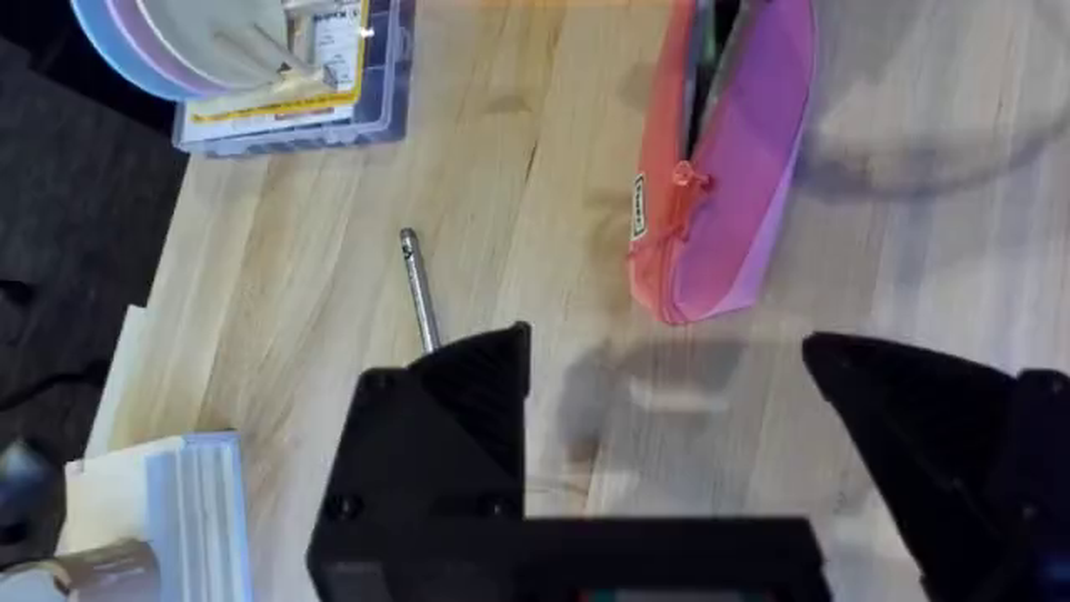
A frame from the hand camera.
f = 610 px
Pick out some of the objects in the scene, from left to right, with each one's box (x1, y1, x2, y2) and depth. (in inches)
clear plastic organizer box: [174, 0, 415, 157], 17.3 in
yellow and white package: [179, 0, 374, 144], 18.0 in
pink pencil case: [629, 0, 816, 324], 12.2 in

